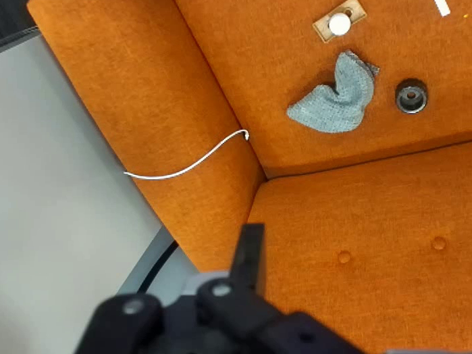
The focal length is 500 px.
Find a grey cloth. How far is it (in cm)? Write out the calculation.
Position in the image: (329, 111)
Opposite edges: (312, 128), (372, 65)
Size in the image = √((372 − 312)² + (128 − 65)²) = 87 px
Physical size ≈ 16.5 cm
Distance = focal length × physical size ÷ size in the image = 500 × 16.5 ÷ 87 = 94.8 cm
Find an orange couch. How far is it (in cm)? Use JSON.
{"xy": [402, 205], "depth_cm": 92.8}
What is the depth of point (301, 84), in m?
0.990
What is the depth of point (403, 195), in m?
0.938
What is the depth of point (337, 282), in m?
0.900
